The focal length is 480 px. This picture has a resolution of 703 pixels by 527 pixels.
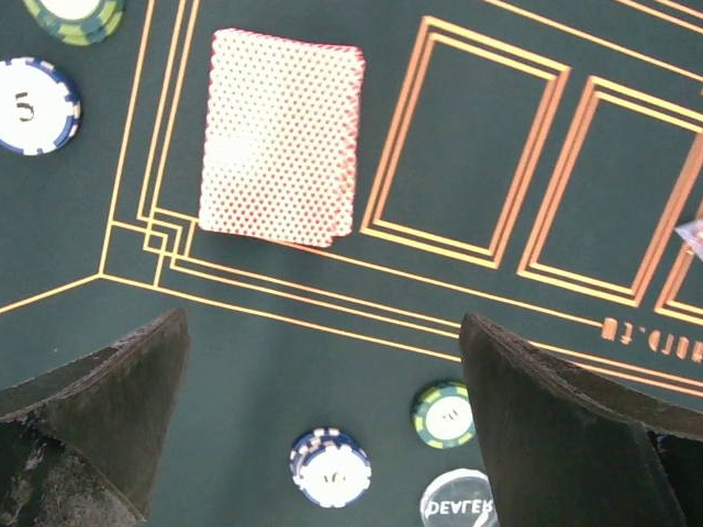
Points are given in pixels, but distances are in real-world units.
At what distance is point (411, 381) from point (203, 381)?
0.379ft

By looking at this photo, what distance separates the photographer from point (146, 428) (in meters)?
0.111

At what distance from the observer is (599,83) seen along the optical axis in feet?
0.812

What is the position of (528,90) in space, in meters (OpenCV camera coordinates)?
(0.089, -0.087, 0.243)

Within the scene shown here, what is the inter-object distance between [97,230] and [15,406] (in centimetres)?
17.5

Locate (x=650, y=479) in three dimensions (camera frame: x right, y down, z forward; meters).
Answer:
(0.041, 0.030, 0.067)

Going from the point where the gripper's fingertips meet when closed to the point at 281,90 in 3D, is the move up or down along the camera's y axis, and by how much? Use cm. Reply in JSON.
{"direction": "up", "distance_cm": 9.7}

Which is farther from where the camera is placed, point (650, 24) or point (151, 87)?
point (650, 24)

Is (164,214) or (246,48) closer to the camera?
(246,48)

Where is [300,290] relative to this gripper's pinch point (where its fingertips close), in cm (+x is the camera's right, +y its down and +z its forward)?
(-1.8, -0.5, 10.0)

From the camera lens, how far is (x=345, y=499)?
0.268 meters

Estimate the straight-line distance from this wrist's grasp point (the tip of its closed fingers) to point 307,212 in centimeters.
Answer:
9.1

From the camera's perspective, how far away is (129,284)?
235 mm

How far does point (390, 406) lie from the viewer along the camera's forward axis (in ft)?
0.897

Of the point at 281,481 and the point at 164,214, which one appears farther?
the point at 281,481

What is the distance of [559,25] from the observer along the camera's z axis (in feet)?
0.780

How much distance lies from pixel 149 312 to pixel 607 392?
0.213 metres

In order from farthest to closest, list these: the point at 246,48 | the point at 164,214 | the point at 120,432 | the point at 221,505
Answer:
the point at 221,505 → the point at 164,214 → the point at 246,48 → the point at 120,432

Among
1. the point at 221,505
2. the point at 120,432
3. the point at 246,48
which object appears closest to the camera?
the point at 120,432

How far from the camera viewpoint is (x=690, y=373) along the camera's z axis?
0.299 meters

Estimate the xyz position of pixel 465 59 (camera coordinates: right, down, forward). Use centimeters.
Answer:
(5.5, -10.0, 23.5)

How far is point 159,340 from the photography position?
119mm

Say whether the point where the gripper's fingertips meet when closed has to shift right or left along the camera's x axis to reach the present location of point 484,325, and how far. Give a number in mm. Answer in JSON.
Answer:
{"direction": "right", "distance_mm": 46}

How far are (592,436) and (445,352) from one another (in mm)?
191

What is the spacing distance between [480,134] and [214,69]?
0.435ft

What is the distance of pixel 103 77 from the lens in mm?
211

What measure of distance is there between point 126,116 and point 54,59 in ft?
0.127
